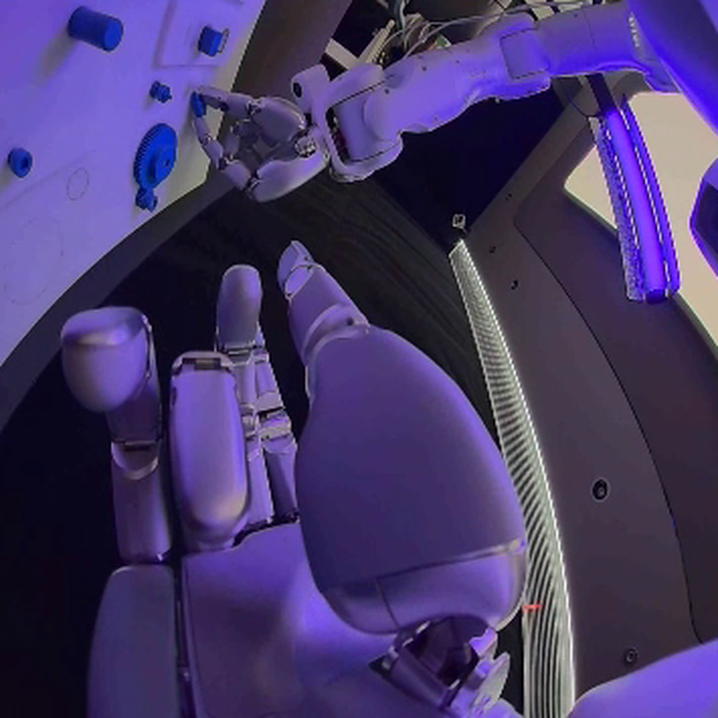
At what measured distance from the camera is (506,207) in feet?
8.095

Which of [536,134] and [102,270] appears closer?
[102,270]

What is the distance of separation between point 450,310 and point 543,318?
725 mm

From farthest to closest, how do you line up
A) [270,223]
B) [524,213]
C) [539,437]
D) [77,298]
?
1. [524,213]
2. [539,437]
3. [270,223]
4. [77,298]

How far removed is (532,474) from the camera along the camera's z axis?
4.313 ft

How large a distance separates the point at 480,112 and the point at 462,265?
1313 mm

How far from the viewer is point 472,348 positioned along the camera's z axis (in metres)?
2.086

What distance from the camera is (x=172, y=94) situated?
0.181 meters

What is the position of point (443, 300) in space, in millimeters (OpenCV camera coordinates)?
(695, -378, 2159)

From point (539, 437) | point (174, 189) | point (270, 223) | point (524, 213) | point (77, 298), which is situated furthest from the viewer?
point (524, 213)

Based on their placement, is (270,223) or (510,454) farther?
(510,454)

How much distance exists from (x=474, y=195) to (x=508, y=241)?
633 millimetres

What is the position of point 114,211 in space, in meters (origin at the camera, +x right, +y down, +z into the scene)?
(-0.244, -0.124, 0.188)

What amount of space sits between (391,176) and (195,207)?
2.480 m

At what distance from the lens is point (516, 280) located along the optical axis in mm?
2040

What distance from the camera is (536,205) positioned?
209.7 centimetres

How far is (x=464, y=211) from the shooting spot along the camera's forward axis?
2671 millimetres

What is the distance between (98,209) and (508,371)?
207.6cm

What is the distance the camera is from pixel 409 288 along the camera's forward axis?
5.921ft

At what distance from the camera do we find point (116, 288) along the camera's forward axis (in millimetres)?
259

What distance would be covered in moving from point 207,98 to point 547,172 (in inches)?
117.94

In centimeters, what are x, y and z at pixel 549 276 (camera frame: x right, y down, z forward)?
(142.9, -48.6, 175.6)

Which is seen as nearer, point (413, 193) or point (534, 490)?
point (534, 490)
